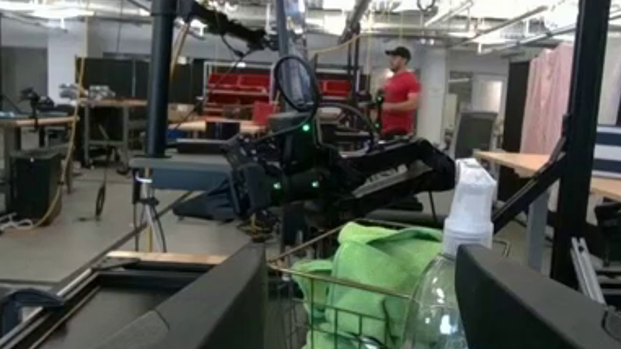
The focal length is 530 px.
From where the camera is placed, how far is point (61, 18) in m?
5.77

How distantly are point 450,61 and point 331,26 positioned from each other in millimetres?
1334

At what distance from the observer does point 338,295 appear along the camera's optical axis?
535 mm

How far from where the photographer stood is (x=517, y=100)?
4916 millimetres

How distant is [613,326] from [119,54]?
20.929 feet

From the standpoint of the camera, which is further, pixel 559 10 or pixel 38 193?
pixel 559 10

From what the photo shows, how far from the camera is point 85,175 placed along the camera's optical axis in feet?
20.32

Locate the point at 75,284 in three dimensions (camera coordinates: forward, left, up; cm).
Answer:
(76.4, 33.9, -15.9)

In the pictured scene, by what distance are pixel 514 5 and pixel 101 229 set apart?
4.57 metres

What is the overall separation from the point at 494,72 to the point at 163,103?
199.65 inches

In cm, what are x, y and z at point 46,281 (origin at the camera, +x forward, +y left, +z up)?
(330.8, 165.2, -66.8)

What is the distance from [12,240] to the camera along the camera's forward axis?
4.09 meters

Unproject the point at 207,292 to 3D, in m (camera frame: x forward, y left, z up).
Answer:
(0.081, 0.016, -0.018)

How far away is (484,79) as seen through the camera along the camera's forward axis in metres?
5.66

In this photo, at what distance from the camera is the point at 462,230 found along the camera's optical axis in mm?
344

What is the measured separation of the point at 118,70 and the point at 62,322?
5630 millimetres

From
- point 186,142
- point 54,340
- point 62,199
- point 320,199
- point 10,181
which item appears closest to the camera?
point 54,340

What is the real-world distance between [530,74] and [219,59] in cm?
310.6

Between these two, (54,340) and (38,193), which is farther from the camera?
(38,193)

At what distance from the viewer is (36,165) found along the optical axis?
4686mm

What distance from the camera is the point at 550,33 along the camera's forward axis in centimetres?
530.0

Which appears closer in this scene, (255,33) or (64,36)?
(255,33)

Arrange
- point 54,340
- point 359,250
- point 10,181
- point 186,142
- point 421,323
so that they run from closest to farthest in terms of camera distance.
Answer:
point 421,323, point 359,250, point 54,340, point 186,142, point 10,181
